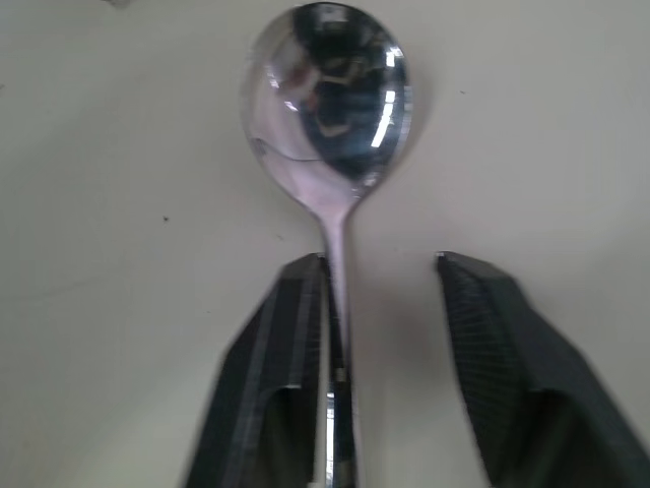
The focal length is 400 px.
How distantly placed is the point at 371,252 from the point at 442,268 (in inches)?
0.89

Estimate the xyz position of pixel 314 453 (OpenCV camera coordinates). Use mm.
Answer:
(-1, 38, 71)

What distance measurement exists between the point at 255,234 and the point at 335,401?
0.050m

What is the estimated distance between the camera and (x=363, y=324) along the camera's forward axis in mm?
98

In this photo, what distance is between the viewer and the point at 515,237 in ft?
0.334

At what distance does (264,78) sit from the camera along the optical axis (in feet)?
0.338

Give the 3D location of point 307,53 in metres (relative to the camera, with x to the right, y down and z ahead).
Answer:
(-0.003, -0.048, 0.101)

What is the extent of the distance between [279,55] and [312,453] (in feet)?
0.300

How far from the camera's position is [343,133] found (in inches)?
3.94

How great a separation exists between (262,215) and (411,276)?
44mm

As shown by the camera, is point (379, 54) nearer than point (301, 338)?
No

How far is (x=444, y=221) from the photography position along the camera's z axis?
10.6 cm

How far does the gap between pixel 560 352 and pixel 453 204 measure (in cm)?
5.2

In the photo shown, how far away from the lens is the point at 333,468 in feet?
0.261

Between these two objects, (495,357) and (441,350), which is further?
(441,350)

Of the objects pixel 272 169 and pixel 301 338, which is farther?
pixel 272 169

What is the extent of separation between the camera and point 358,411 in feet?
0.292

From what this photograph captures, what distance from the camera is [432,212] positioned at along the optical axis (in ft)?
0.351

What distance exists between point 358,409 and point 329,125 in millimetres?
68

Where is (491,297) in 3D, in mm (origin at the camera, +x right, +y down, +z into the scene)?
(31, 10, 72)

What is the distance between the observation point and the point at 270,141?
0.102 meters
